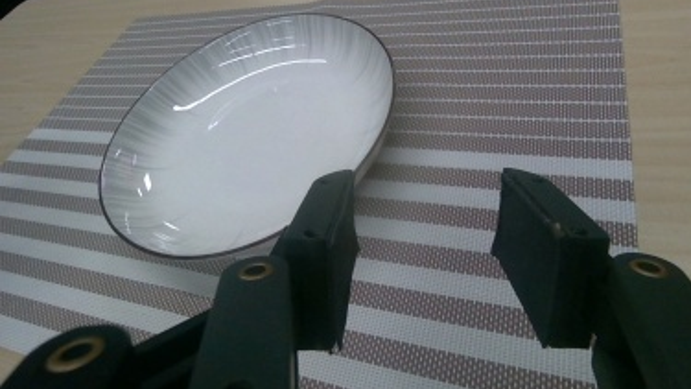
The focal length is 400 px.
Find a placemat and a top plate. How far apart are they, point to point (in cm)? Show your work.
Placemat: at (509, 61), depth ≈ 25.1 cm
Top plate: at (262, 117), depth ≈ 27.0 cm
Gap in the image plane ≈ 16.4 cm
Depth gap = 27.0 − 25.1 = 1.9 cm
Distance = √(gap in the image plane² + depth gap²) = √(16.4² + 1.9²) = 16.5 cm
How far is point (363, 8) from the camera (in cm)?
32.3
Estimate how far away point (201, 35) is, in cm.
36.2
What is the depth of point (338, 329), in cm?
7.6
